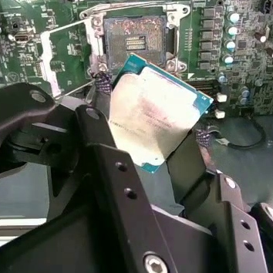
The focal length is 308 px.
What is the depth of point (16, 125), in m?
0.091
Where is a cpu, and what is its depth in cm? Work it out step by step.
Pixel: (157, 121)
Edge pixels: (111, 94), (185, 137)
Size in pixels = sqrt((185 - 111)**2 + (137 - 94)**2) = 86 px
Physical size ~ 4.2 cm
Depth = focal length * physical size / size in pixels = 308 * 4.2 / 86 = 15.0 cm
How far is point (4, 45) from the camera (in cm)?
30.6
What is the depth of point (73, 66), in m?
0.316
